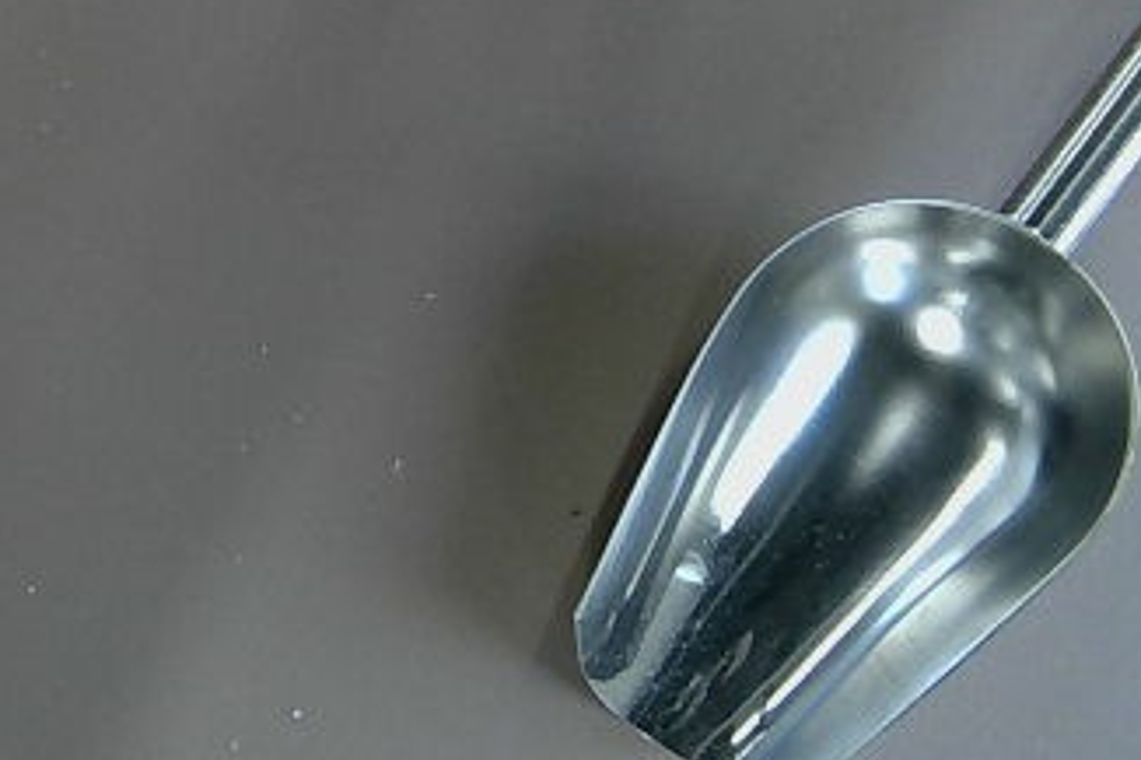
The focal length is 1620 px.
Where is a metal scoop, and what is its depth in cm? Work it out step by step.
Pixel: (897, 432)
Opposite edges: (847, 210), (1117, 480)
Size in the image = √((1117 − 847)² + (480 − 210)²) = 382 px
Actual size ≈ 8.6 cm
Depth = focal length × actual size / size in the image = 1620 × 8.6 / 382 = 36.5 cm
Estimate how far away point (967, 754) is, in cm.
39.7
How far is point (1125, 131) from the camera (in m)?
0.37
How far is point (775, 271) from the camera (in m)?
0.37
